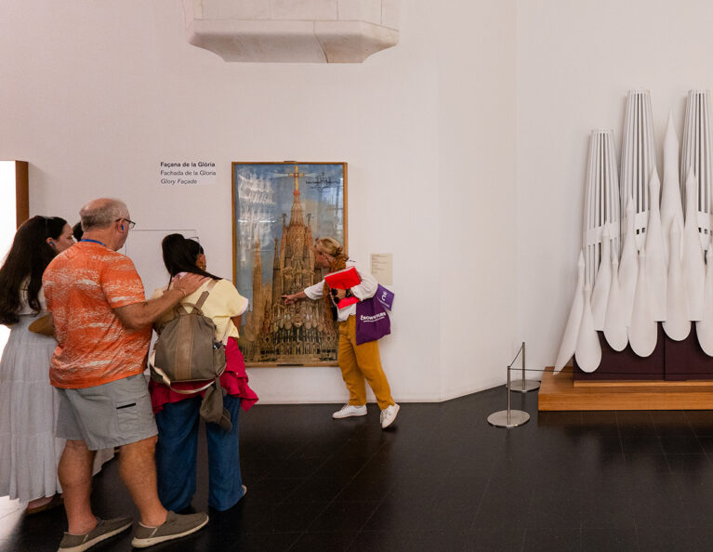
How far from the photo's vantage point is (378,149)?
19.5ft

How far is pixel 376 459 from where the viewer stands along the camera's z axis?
14.8ft

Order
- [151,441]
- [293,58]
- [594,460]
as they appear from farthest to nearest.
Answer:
[293,58] → [594,460] → [151,441]

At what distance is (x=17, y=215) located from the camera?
579cm

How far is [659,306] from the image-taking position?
5.75 metres

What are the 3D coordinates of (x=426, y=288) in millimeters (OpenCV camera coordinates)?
(682, 123, 6011)

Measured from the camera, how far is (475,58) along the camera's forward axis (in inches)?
246

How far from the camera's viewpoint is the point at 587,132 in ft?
21.8

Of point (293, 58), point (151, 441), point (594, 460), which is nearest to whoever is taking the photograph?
point (151, 441)

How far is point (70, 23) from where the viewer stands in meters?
5.81

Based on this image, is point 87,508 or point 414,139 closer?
point 87,508

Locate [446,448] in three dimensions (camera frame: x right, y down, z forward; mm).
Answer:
(696, 1332, 4749)

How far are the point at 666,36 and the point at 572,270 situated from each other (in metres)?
2.63

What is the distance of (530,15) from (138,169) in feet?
14.7

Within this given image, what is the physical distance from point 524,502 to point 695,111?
14.7ft

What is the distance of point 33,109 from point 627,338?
603 centimetres

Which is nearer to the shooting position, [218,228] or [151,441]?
[151,441]

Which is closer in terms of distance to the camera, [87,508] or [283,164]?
[87,508]

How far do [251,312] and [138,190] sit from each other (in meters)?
1.61

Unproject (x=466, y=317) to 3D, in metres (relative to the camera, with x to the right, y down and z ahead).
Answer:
(1.13, 0.42, 6.31)

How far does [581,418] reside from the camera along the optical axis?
544cm

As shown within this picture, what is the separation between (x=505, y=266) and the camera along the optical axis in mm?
6753

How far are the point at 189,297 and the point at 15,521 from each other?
1.73 metres
